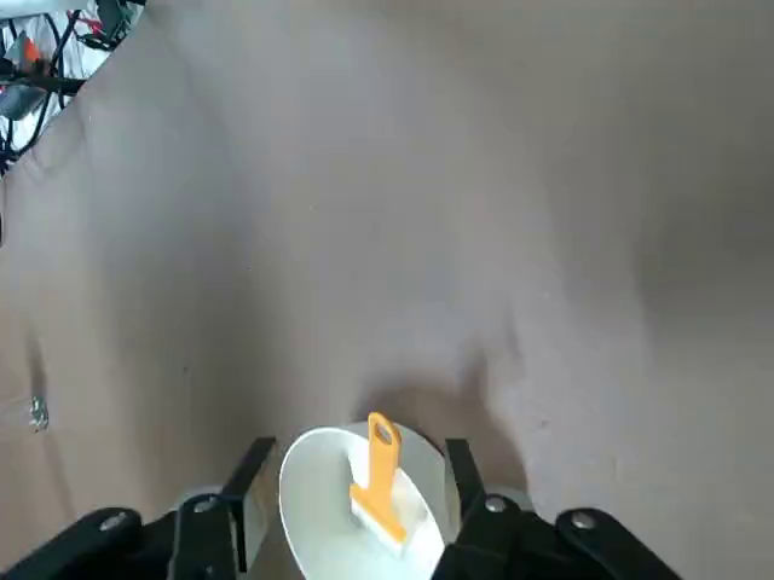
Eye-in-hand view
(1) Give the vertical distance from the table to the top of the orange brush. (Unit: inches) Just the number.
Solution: 2
